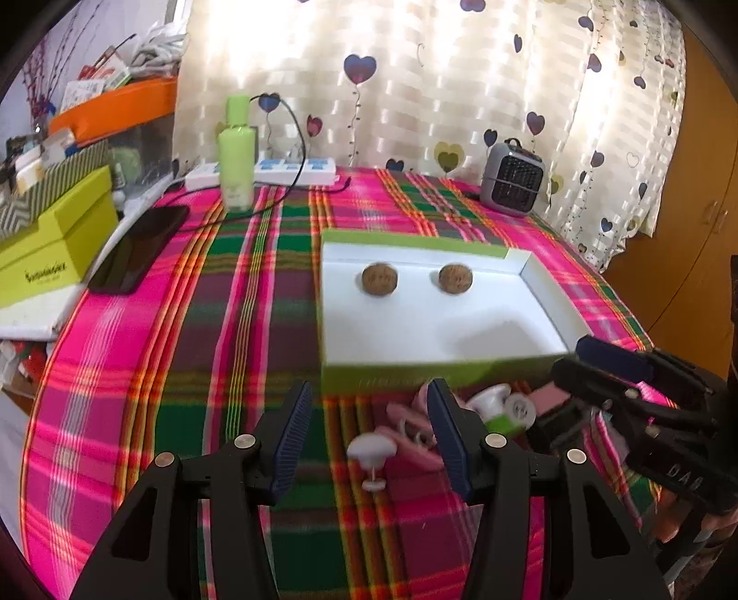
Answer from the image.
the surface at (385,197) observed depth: 41.4 cm.
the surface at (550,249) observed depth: 40.5 cm.
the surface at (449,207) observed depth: 43.1 cm.
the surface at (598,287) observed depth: 35.1 cm.
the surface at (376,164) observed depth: 53.4 cm.
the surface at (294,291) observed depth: 23.5 cm.
